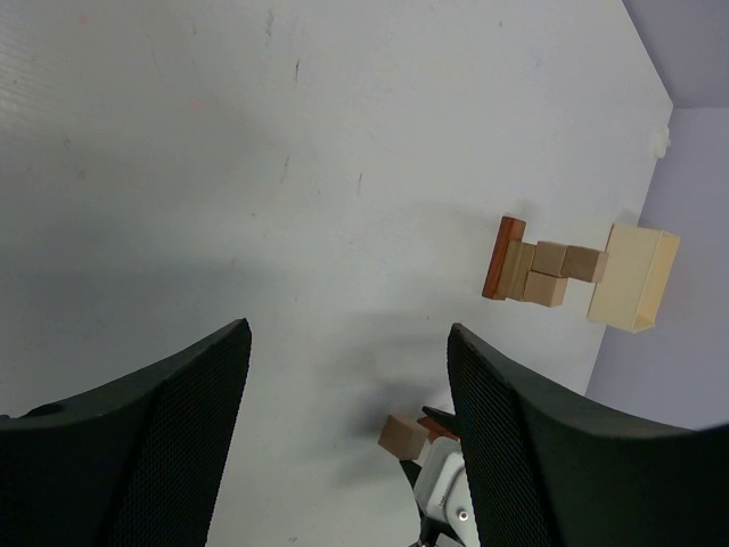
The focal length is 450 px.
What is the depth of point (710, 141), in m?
0.792
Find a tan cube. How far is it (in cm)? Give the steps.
Position in the image: (545, 290)
Endpoints: (526, 285), (564, 294)
Apparent size = sqrt((564 - 526)^2 + (294 - 285)^2) = 39 px
True size: about 3.7 cm
Distance from the camera = focal length * true size / apparent size = 450 * 3.7 / 39 = 42.7 cm
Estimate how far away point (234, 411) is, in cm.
13.5
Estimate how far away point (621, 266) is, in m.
0.717
